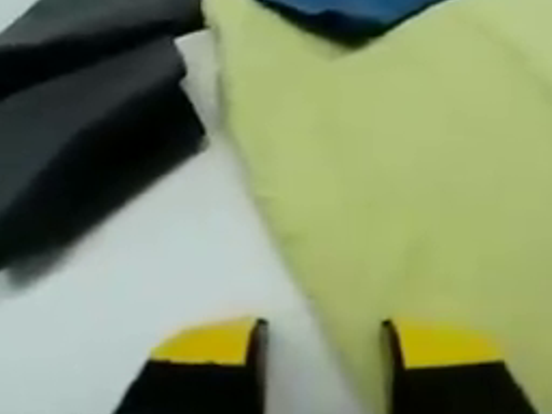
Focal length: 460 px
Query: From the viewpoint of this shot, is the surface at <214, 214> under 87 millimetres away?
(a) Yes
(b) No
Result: b
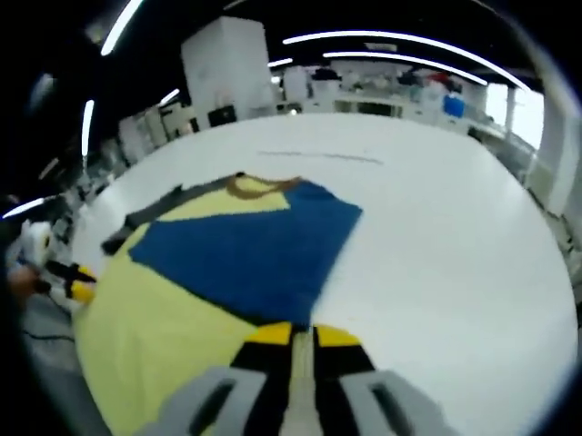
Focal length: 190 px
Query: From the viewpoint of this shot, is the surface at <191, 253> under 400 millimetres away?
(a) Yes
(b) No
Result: a
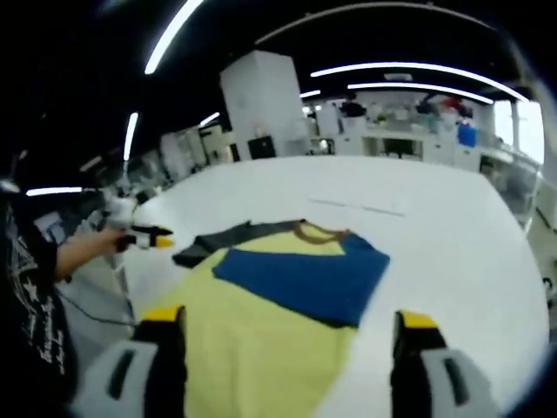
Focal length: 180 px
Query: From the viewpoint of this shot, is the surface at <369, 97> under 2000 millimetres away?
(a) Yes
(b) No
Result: b
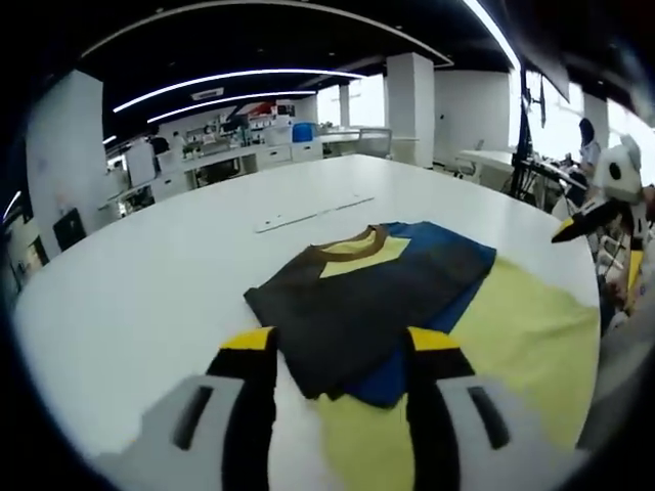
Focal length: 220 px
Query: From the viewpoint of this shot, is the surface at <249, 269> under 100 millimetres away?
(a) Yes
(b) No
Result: b
